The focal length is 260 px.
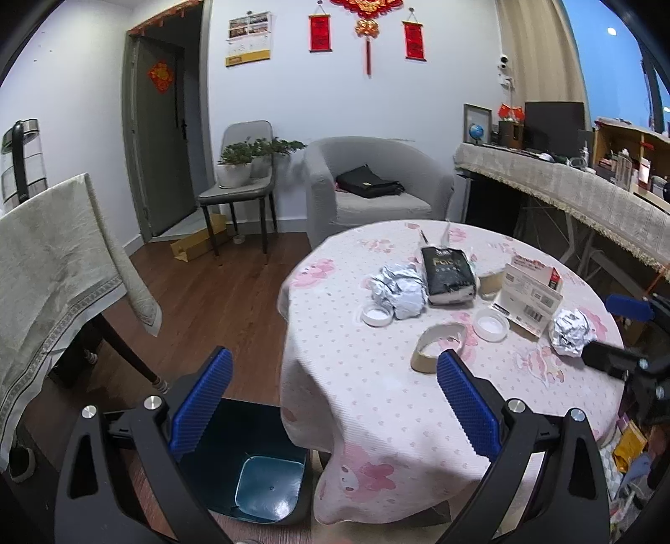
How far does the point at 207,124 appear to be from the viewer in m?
1.419

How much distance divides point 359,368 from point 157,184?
257.8 cm

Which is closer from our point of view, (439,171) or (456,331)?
(456,331)

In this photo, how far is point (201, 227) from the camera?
2.081 meters

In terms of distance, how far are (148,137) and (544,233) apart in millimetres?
3195

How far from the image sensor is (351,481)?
0.499 ft

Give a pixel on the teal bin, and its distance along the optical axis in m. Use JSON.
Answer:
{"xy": [268, 472], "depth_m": 0.497}

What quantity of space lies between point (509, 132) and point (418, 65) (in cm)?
76.6

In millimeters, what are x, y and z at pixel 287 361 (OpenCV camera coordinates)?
(-43, 79, 230)

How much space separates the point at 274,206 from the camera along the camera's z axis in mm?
1657

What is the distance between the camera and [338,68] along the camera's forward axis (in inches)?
49.28

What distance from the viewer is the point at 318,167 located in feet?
3.420

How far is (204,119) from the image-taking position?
139.5 centimetres

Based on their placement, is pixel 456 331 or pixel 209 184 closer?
pixel 456 331

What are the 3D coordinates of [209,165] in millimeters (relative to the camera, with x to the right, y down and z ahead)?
(-890, -808, 1579)

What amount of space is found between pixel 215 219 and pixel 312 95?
109.7cm

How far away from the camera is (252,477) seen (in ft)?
1.578

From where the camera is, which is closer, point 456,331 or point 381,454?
point 381,454
